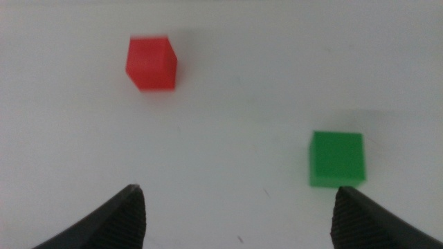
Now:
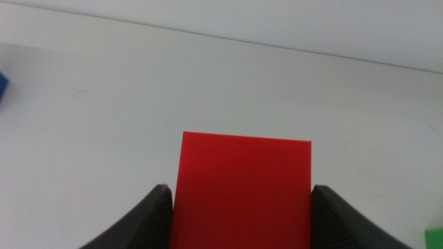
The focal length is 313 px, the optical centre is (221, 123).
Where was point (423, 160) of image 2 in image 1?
[319, 84]
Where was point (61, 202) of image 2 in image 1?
[6, 151]
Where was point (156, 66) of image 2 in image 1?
[80, 37]
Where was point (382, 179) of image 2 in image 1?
[275, 105]
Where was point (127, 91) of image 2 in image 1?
[56, 61]
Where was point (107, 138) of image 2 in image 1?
[40, 100]
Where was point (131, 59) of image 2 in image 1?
[60, 35]
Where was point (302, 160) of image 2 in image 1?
moved
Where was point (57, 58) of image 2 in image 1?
[6, 44]
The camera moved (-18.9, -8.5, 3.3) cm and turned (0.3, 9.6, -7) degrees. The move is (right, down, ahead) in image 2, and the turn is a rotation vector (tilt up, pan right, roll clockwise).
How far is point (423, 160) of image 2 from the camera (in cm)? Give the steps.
Same point in image 1: (319, 84)
Lens distortion: small
Without the rotation = (319, 84) rotated by (-0.3, -9.6, 7) degrees = (268, 96)
Disparity in x = 268 − 423 = -155 px
Pixels from centre = 268 − 221 = 47 px
Depth = (focal length × move right − pixels from centre × move ahead) ÷ disparity = (313 × (-18.9) − 47 × 3.3) ÷ (-155) = (-5915.7 − 155.1) ÷ (-155) = -6070.8 ÷ (-155) = 39.2 cm
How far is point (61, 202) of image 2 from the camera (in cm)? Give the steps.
Same point in image 1: (6, 151)
Lens distortion: small
Without the rotation = (6, 151) rotated by (-0.3, -9.6, 7) degrees = (-84, 123)
Disparity in x = -84 − 61 = -145 px
Pixels from centre = -84 − 221 = -305 px
Depth = (focal length × move right − pixels from centre × move ahead) ÷ disparity = (313 × (-18.9) − (-305) × 3.3) ÷ (-145) = (-5915.7 − (-1006.5)) ÷ (-145) = -4909.2 ÷ (-145) = 33.9 cm
